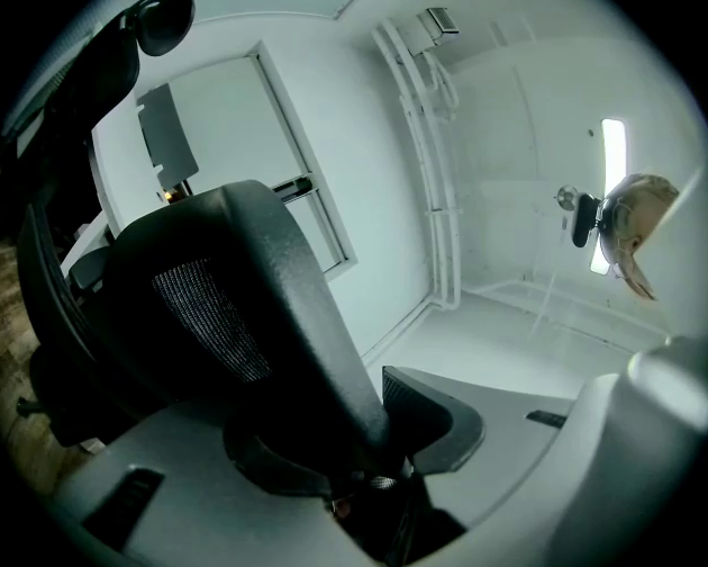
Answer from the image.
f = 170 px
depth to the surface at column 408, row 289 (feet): 6.7
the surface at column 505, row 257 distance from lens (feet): 6.1
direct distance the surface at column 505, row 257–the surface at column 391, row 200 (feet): 5.7
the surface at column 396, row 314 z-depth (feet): 6.6
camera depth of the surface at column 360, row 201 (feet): 4.5
